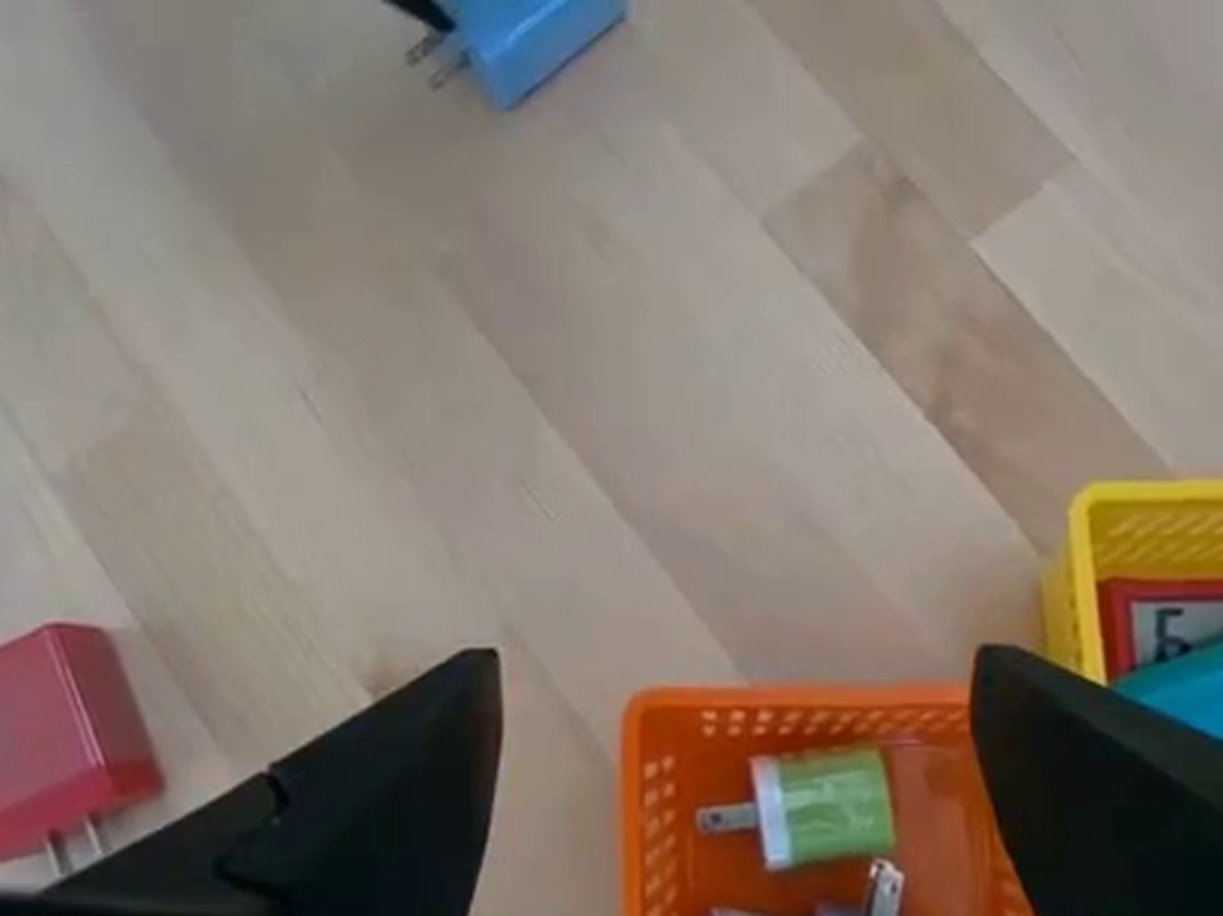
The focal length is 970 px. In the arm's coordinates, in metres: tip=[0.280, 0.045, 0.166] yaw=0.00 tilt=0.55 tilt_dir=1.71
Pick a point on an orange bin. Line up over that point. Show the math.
Orange bin: pixel (816, 860)
Going straight down, the gripper lands at: (745, 703)
Gap right in the image ≈ 0.018 m
Gap up in the image ≈ -0.040 m
Image right, in the arm's axes = (cos(yaw), sin(yaw)) = (cos(0.00), sin(0.00)) = (1.000, 0.000)
Image up, in the arm's axes = (-sin(yaw), cos(yaw)) = (0.000, 1.000)
Move = gap right × image right + gap up × image up = 0.018 × (1.000, 0.000) + (-0.040) × (0.000, 1.000) = (0.018, -0.040) m
Goal = tip + move = (0.280, 0.045) + (0.018, -0.040) = (0.298, 0.005) m
Distance to move = √(0.018² + (-0.040)²) = 0.044 m
Already lined up (within 0.02 m)? 0.044 ≥ 0.02, so no
